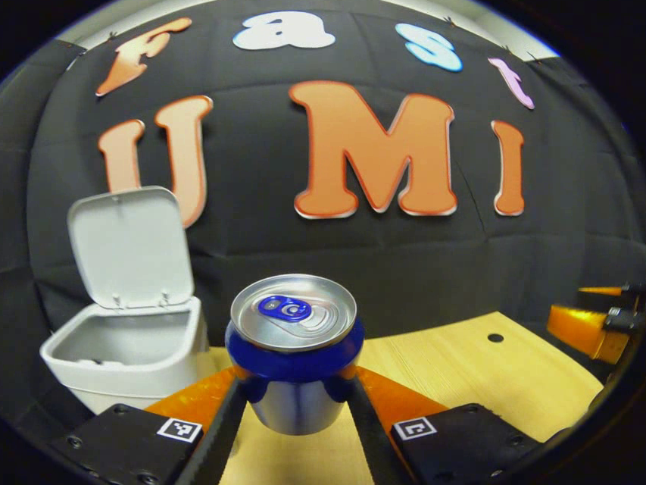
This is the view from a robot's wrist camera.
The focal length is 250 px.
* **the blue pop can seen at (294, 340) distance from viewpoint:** 8.1 cm
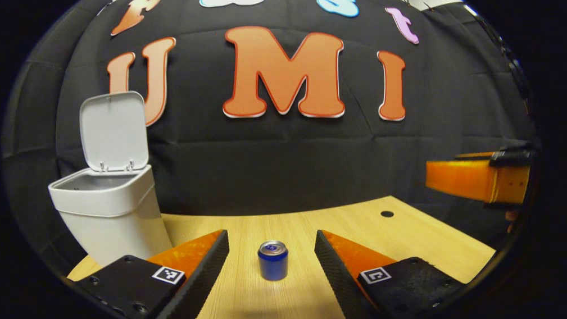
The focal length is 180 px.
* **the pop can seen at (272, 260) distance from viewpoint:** 30.7 cm
